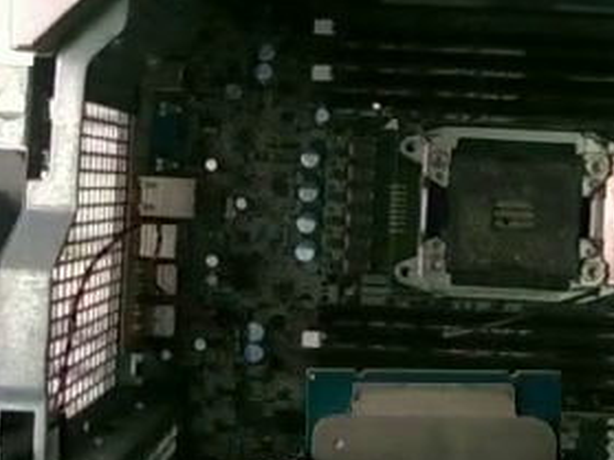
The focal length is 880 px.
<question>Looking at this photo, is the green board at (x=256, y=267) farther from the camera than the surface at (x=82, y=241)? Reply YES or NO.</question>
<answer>YES</answer>
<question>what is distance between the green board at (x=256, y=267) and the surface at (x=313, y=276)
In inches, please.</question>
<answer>1.0</answer>
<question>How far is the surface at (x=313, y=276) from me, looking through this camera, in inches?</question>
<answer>15.5</answer>
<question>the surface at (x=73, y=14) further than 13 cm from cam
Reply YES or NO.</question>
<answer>YES</answer>
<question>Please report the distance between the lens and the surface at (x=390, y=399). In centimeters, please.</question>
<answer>15.7</answer>
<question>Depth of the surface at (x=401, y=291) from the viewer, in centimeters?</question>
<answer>39.1</answer>
